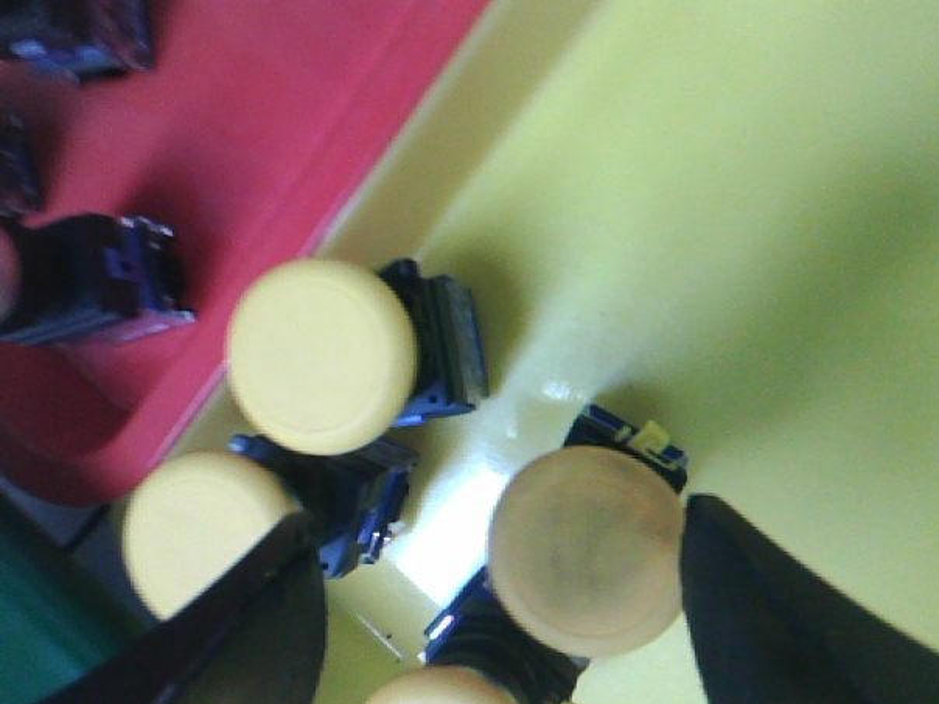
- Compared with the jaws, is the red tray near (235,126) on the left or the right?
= left
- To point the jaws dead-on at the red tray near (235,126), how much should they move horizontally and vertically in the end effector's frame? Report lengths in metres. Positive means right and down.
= -0.080, -0.055
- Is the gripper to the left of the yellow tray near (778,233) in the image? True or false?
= true
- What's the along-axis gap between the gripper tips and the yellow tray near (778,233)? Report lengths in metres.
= 0.098
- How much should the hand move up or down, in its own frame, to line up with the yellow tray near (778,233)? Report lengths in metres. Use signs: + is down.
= -0.031
